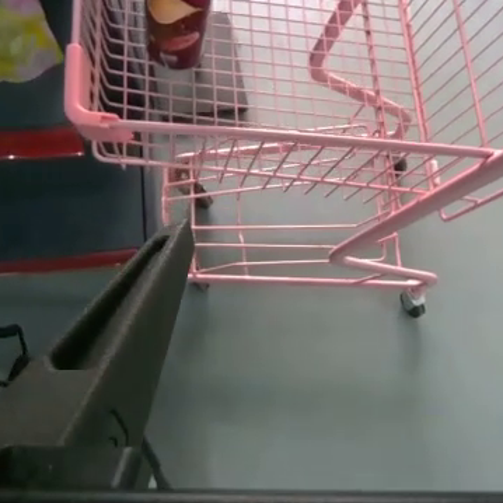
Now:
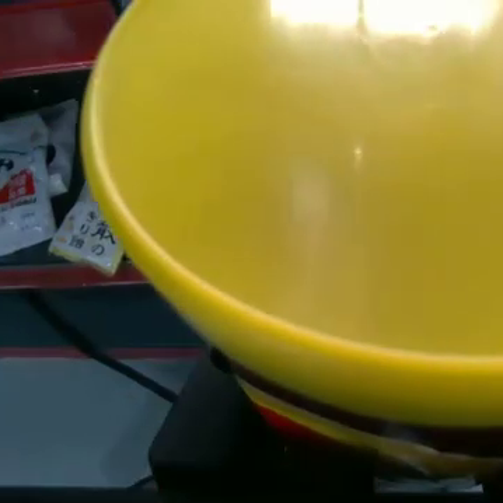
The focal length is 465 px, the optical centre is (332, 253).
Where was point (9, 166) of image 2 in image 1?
out of view
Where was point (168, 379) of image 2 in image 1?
out of view
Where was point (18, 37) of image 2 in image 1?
out of view
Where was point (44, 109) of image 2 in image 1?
out of view
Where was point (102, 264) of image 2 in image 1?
out of view
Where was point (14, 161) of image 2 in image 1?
out of view
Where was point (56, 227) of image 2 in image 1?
out of view
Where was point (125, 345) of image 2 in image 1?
out of view
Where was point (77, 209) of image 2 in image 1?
out of view
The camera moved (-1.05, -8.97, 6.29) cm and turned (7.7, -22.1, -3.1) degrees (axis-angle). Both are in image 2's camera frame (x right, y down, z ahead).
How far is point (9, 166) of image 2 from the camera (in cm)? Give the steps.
In image 1: out of view, so can't triangulate
Estimated depth ≈ 72.2 cm
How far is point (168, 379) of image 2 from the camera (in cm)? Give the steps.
In image 1: out of view, so can't triangulate
Estimated depth ≈ 109.5 cm
